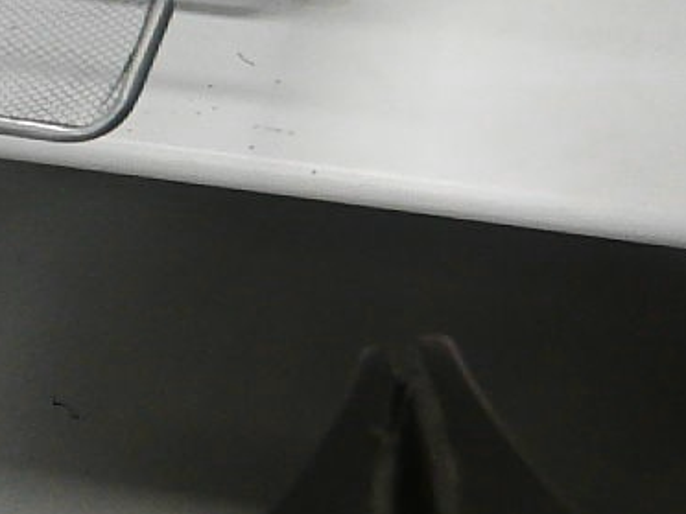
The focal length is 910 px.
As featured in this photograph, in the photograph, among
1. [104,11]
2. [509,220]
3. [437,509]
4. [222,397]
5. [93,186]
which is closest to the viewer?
[437,509]

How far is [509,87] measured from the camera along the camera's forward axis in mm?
421

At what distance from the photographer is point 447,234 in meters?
1.089

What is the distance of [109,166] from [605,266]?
77.5 centimetres

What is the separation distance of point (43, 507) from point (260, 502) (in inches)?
10.01

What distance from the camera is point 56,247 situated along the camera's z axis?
123.7cm

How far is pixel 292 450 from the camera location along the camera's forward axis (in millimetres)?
1106

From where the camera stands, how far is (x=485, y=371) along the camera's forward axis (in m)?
1.099

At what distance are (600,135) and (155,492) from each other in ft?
2.766

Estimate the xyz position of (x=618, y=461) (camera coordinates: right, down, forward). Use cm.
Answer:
(31.3, 23.1, 104.5)

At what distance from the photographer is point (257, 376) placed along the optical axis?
3.745ft

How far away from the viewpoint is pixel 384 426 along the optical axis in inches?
3.60

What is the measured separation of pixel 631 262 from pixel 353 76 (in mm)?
727

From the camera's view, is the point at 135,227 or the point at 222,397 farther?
the point at 135,227

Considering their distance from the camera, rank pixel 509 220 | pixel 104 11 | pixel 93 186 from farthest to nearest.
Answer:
pixel 93 186 → pixel 104 11 → pixel 509 220

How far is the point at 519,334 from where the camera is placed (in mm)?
1107

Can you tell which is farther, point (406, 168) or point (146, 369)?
point (146, 369)

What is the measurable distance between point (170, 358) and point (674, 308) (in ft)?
2.036

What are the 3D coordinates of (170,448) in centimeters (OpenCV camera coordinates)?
(-20.3, 22.5, 112.5)

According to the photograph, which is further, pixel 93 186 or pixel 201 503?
pixel 93 186

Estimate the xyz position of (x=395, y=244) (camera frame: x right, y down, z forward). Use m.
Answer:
(0.066, -0.016, 1.146)

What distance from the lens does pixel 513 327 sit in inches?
43.70

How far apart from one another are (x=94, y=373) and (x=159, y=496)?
0.576 feet
